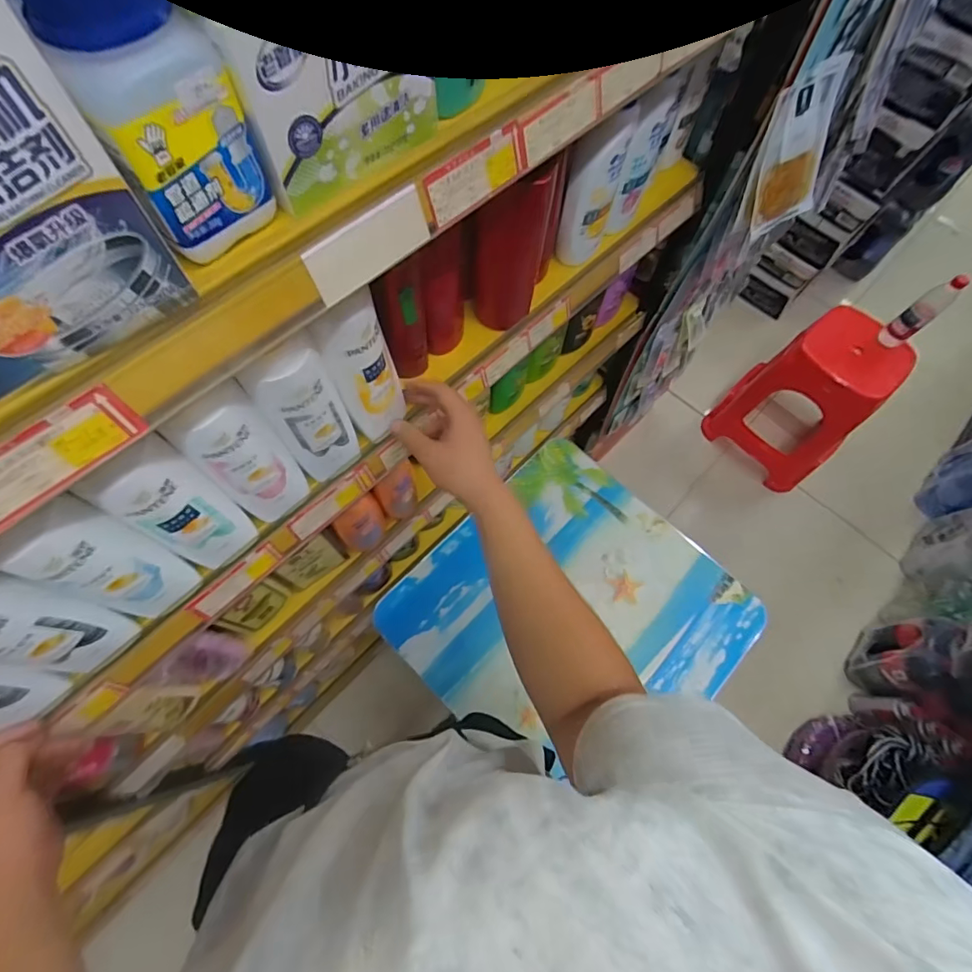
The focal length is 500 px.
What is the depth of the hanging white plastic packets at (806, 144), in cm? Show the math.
Edge pixels: (850, 52), (751, 238)
Real span: about 28.6 cm
Apparent span = sqrt((850 - 751)^2 + (238 - 52)^2) = 211 px
Distance from the camera = focal length * real span / apparent span = 500 * 28.6 / 211 = 67.8 cm
